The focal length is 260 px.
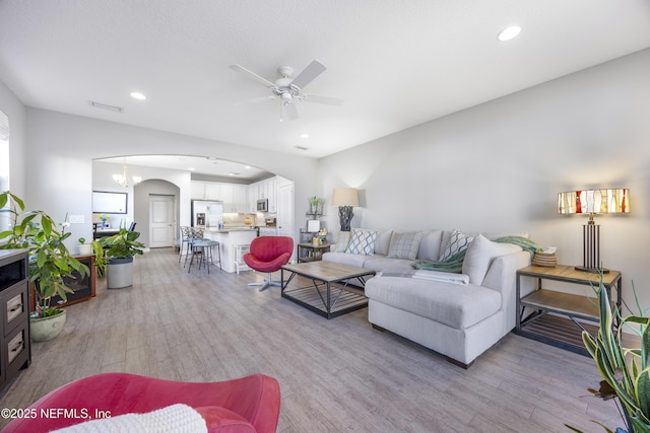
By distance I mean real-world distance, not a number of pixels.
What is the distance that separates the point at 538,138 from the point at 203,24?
3.62 metres

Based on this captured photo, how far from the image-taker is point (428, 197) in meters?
4.14

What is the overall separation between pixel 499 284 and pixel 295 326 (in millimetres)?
2013

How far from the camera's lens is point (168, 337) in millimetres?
2535

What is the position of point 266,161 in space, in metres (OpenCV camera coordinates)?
(-1.25, -1.18, 5.54)

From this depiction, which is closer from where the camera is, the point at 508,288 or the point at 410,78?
the point at 508,288

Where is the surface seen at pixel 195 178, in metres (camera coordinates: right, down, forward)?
(-4.31, -1.25, 8.59)

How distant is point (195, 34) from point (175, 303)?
315 centimetres

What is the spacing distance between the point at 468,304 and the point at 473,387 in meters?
0.55

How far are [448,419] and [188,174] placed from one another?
8.75 metres

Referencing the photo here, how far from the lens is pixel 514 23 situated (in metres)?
2.05

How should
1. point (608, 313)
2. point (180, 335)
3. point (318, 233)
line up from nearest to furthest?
point (608, 313), point (180, 335), point (318, 233)

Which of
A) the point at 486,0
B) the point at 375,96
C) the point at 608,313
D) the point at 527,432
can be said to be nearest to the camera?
the point at 608,313

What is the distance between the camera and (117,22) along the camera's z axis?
78.7 inches

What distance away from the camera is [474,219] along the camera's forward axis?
3.57m

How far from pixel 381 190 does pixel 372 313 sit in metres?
2.77

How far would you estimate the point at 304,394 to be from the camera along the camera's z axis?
1722 millimetres

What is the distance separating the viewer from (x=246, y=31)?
2.10m

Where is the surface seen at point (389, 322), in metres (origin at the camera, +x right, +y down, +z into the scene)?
(0.62, 1.02, 2.48)

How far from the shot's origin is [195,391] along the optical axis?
1.04 m

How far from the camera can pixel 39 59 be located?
242 cm

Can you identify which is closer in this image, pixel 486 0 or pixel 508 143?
pixel 486 0

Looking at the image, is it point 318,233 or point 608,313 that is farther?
point 318,233
